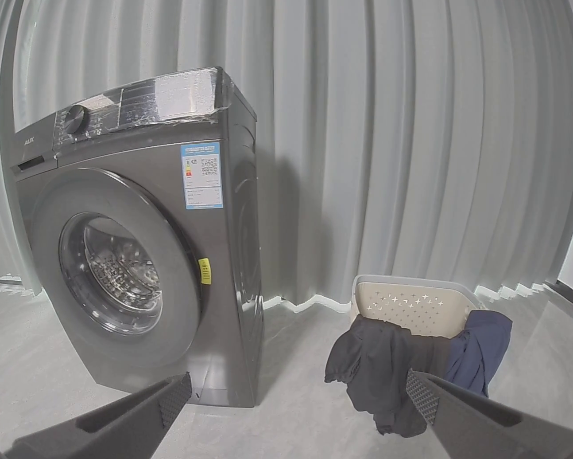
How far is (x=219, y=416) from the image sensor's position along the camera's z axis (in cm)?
53.8

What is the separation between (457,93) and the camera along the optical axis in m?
0.858

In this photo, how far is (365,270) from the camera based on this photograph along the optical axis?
109.3 cm

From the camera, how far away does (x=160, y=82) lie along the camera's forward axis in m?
0.335

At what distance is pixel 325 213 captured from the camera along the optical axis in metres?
1.045

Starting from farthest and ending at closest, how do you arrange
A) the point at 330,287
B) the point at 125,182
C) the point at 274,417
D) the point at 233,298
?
the point at 330,287
the point at 274,417
the point at 233,298
the point at 125,182

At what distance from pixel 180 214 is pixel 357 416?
720 mm

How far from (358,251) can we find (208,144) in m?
0.870

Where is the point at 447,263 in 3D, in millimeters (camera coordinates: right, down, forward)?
(847, 157, 1050)

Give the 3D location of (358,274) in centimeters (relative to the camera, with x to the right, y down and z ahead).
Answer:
(36.4, 22.3, 112.4)

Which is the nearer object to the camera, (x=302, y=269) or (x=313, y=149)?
(x=313, y=149)

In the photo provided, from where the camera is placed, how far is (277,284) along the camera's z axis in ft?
3.651

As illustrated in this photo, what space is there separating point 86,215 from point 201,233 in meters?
0.269

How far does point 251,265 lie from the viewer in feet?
2.061

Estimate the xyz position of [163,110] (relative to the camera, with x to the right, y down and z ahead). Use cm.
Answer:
(-20.2, -20.2, 34.0)

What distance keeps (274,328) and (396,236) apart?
0.709 meters

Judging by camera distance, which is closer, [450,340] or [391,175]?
[450,340]

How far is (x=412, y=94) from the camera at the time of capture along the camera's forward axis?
85.1cm

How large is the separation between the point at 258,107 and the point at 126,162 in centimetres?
62.8

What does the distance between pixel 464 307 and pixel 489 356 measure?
0.709ft

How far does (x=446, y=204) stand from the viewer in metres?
1.009

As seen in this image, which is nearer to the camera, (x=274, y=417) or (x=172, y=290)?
(x=172, y=290)

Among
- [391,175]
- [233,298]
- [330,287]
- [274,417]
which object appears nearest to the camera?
[233,298]
